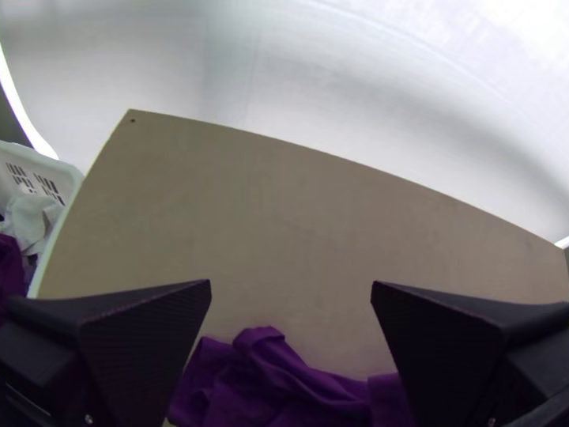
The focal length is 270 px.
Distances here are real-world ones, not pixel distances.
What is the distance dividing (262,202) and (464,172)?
454 mm

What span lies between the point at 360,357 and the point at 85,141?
0.737m

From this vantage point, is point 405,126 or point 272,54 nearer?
point 272,54

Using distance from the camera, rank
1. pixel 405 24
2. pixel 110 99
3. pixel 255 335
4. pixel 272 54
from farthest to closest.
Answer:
pixel 110 99, pixel 272 54, pixel 405 24, pixel 255 335

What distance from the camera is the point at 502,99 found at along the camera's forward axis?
325 millimetres

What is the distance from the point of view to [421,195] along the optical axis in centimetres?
43.5

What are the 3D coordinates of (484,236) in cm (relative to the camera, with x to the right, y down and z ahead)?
(39.5, 4.3, 43.4)

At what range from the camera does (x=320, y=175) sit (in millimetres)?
401

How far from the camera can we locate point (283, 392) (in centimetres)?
21.6

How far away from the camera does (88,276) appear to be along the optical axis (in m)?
0.258

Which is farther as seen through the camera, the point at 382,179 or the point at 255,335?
the point at 382,179

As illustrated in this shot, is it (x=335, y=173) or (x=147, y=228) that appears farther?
(x=335, y=173)

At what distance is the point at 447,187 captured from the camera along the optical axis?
1.803 feet

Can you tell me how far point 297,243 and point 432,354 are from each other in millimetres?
280

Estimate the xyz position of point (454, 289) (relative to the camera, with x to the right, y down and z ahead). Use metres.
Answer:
(0.270, 0.120, 0.361)

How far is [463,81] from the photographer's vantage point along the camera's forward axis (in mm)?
326

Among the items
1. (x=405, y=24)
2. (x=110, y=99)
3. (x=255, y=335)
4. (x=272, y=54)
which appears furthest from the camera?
(x=110, y=99)

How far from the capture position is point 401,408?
0.225m

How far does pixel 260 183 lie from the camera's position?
0.371 metres

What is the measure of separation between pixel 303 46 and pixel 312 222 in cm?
25.2

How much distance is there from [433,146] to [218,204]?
0.409 metres

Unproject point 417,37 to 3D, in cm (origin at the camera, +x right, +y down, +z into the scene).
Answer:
(18.3, -24.6, 28.8)

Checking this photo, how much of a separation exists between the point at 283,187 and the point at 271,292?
0.147 m
